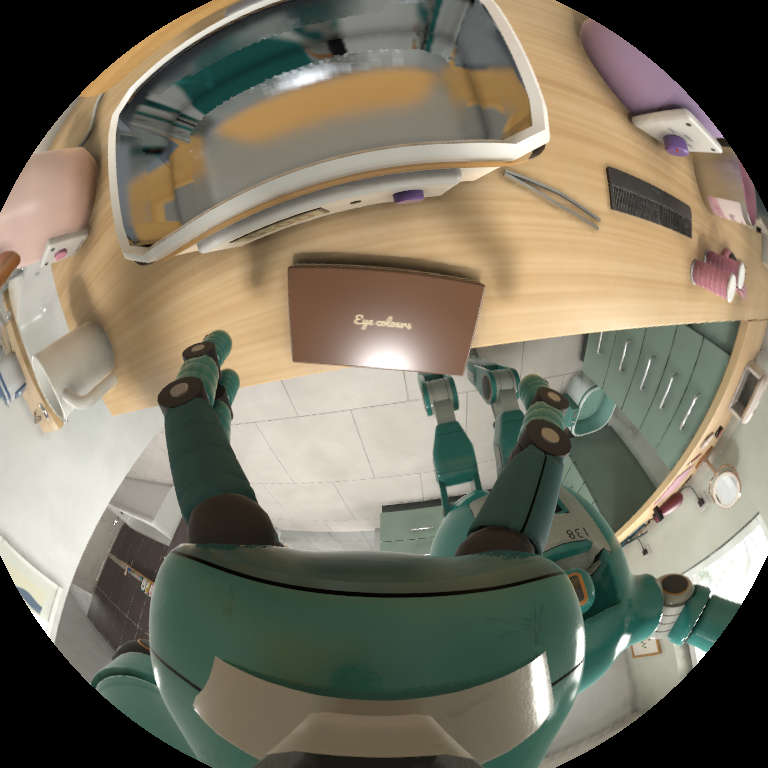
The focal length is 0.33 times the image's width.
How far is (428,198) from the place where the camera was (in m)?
0.129

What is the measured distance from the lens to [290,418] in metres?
1.351

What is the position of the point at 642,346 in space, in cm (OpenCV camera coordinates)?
(98.6, -14.3, 59.7)

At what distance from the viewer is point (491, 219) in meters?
0.134

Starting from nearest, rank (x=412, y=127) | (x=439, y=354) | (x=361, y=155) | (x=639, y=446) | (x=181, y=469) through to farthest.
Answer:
(x=181, y=469) → (x=361, y=155) → (x=412, y=127) → (x=439, y=354) → (x=639, y=446)

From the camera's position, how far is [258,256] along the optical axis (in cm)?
14.7

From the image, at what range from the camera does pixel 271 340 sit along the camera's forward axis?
0.182 m

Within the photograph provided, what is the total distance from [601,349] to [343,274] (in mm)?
1266

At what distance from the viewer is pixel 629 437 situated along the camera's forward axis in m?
1.086

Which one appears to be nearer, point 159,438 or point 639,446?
point 639,446

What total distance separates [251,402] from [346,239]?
1373 millimetres

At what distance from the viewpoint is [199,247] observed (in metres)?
0.096

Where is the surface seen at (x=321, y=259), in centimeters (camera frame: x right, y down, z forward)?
(-4.2, -8.3, 15.1)

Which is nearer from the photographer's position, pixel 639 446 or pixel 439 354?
pixel 439 354

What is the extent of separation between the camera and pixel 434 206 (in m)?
0.132

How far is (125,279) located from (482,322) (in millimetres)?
333

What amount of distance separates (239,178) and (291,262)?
0.070m

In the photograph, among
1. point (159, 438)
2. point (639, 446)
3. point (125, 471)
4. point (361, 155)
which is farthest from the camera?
point (159, 438)

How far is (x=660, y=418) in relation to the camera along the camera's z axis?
524 millimetres

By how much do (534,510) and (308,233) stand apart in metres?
0.181

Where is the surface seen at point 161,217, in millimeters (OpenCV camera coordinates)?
(-139, -104, 89)

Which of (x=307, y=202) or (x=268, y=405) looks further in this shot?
(x=268, y=405)

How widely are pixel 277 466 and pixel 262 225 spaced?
1.772 metres
